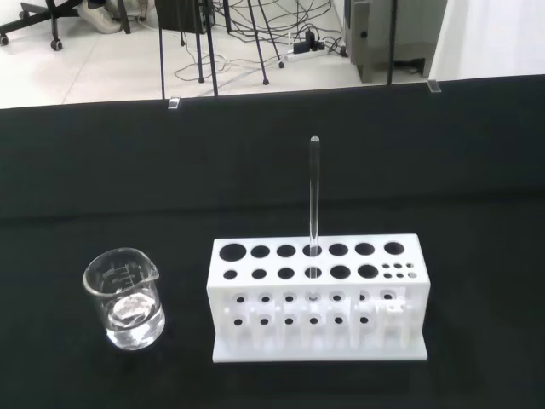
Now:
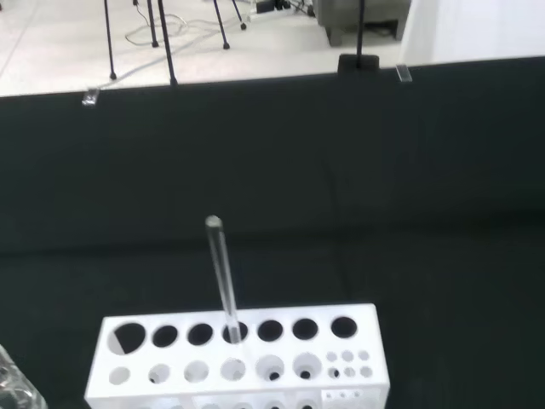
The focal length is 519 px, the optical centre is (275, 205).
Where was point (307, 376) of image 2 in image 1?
[368, 277]
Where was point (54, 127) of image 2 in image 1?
[147, 125]
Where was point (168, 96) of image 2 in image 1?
[237, 103]
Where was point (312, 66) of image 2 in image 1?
hidden
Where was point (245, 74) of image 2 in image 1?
hidden
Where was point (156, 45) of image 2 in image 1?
[202, 81]
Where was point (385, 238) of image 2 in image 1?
[422, 206]
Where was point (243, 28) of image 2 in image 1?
[281, 66]
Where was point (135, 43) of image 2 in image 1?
[184, 79]
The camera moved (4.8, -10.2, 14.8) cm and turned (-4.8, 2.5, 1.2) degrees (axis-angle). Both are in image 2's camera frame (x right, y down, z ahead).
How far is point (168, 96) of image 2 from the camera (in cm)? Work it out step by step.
Match in image 1: (237, 103)
Lens distortion: small
Corrected for the turn = (237, 103) rotated by (4.8, -2.5, -1.2) degrees = (210, 58)
Parallax in x = 210 - 168 = 42 px
Pixels from centre = 210 - 275 = -65 px
Depth = (focal length × move right - pixels from centre × move ahead) / parallax = (519 × 4.8 - (-65) × 14.8) / 42 = (2491.2 - (-962)) / 42 = 3453.2 / 42 = 82.2 cm
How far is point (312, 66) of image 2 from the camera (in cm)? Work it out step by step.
Match in image 1: hidden, so can't triangulate
Depth ≈ 231.0 cm
